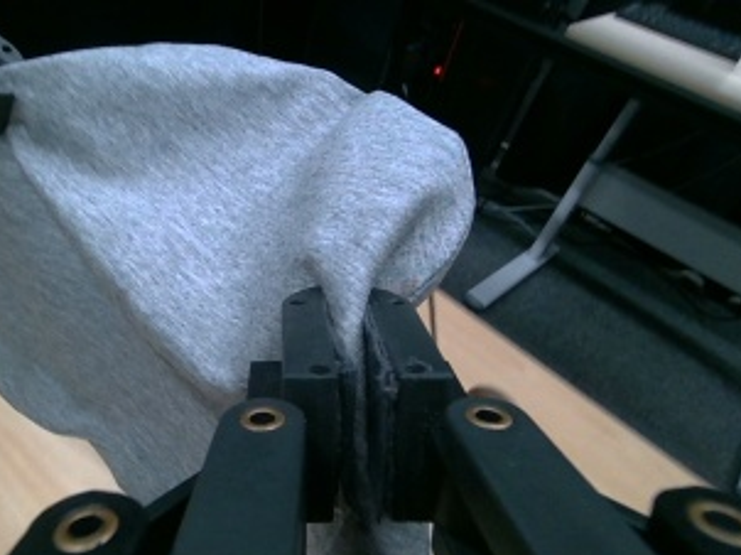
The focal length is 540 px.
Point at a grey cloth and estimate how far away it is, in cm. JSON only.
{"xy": [197, 182], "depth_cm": 17.9}
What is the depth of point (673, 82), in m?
0.89
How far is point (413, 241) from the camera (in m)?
0.14
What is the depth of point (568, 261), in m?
1.79
